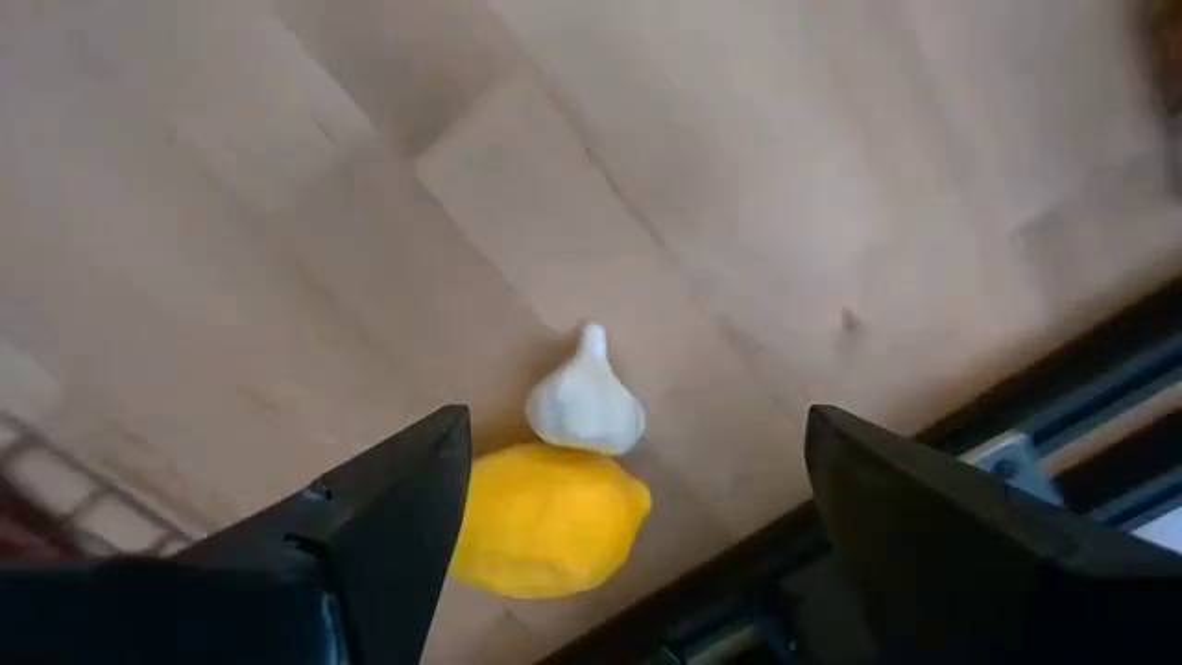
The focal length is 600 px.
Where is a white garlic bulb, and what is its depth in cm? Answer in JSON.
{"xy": [590, 407], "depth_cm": 18.1}
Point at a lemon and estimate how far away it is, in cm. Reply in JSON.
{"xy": [549, 516], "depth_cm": 17.9}
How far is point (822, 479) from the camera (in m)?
0.11
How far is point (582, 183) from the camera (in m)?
0.18
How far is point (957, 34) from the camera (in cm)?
16.8
